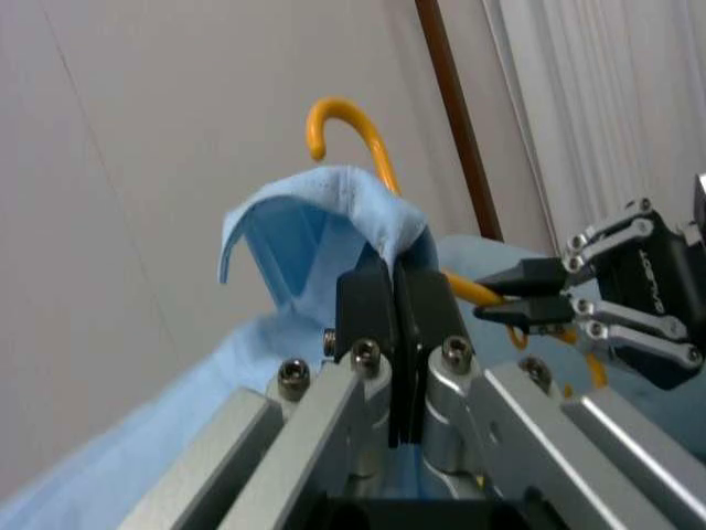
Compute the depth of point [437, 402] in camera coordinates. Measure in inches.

3.9

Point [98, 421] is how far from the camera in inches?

22.2

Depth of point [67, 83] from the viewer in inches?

22.2

